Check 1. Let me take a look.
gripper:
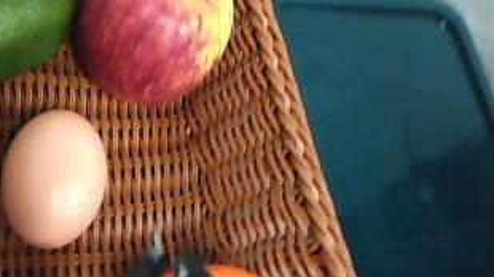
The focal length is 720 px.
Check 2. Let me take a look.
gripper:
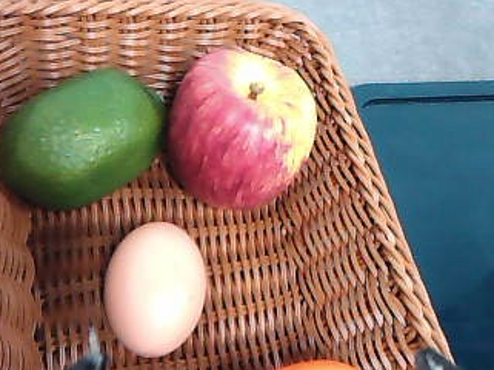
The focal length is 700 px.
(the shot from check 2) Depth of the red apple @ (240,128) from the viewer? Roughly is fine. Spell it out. thirty-one centimetres
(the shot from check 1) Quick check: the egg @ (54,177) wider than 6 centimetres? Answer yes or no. no
